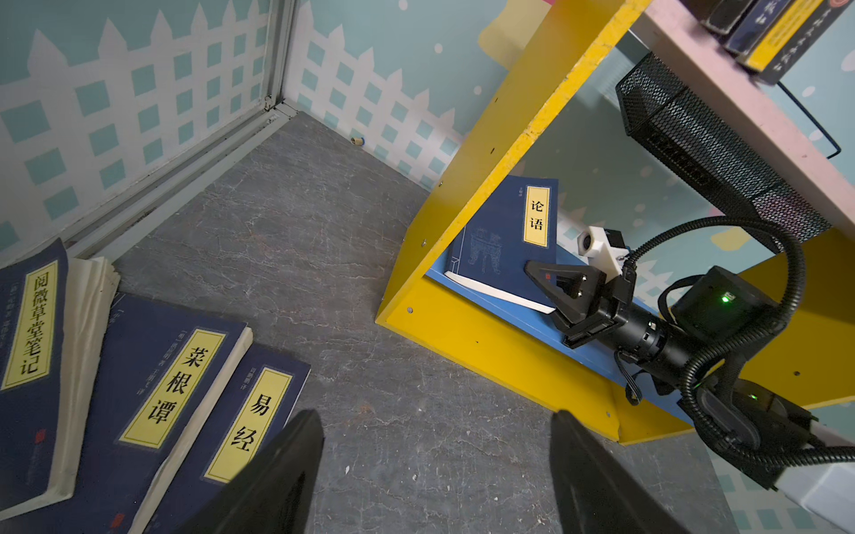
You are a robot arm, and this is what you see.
**If the navy book at pixel (506, 236) drifted to the right in the image, would it gain clearance from the yellow label at pixel (245, 436)? Return JSON.**
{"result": "yes"}

**Measuring the yellow label at pixel (245, 436)'s sideways offset from the gripper along the camera's left-to-right axis, is it positive or negative? Return JSON.**
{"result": "negative"}

